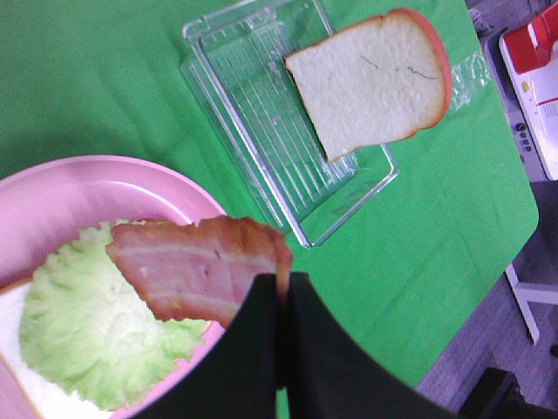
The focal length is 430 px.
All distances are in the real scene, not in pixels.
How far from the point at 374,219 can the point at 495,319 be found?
5.269ft

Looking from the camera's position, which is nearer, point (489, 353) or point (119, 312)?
point (119, 312)

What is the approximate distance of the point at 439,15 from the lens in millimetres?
555

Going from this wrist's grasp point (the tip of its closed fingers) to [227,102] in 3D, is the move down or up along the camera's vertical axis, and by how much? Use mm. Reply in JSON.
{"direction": "up", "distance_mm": 97}

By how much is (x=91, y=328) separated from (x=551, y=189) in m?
2.420

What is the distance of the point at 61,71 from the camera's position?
0.298 m

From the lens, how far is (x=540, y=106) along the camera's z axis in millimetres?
1623

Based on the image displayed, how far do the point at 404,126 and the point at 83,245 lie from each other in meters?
0.255

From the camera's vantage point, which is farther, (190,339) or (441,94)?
(441,94)

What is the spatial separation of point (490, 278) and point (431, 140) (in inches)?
7.90

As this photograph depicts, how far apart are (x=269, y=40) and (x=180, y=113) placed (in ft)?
0.389

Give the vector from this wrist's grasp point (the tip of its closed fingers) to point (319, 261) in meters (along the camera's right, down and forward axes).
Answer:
(0.040, 0.035, 0.286)

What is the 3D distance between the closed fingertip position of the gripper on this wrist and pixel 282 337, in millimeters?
17

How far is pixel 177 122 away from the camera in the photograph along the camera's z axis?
340mm

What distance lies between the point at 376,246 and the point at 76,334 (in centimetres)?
29.5

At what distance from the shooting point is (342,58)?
1.187 feet

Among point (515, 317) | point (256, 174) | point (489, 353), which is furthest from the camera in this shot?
point (515, 317)

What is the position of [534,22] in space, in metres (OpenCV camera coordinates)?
(0.908, -0.593, 1.533)

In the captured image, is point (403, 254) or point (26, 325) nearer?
point (26, 325)

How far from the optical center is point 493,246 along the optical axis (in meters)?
0.574

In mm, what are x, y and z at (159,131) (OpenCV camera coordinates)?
(-90, -45, 332)

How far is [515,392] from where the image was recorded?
507mm

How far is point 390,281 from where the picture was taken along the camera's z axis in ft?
1.502

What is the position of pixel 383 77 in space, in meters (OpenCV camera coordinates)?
(0.085, -0.091, 0.347)

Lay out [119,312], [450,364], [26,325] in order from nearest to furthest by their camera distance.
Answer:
[26,325]
[119,312]
[450,364]

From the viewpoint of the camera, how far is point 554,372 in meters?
1.994

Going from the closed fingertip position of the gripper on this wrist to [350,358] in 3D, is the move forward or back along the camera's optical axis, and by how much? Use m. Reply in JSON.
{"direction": "back", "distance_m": 0.044}
